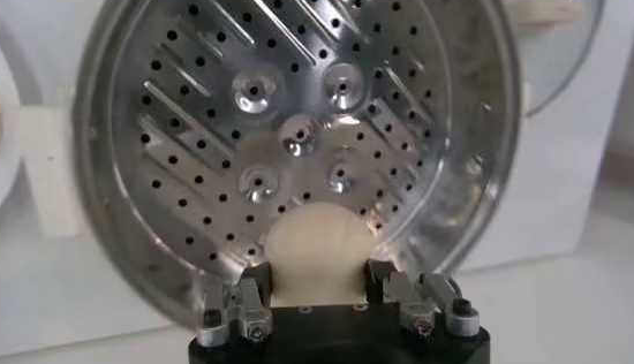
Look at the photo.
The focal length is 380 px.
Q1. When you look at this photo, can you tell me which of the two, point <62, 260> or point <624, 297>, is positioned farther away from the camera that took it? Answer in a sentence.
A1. It's point <624, 297>.

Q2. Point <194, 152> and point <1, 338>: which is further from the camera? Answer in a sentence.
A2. Point <1, 338> is deeper.

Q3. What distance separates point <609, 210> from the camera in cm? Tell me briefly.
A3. 82.1 cm or so.

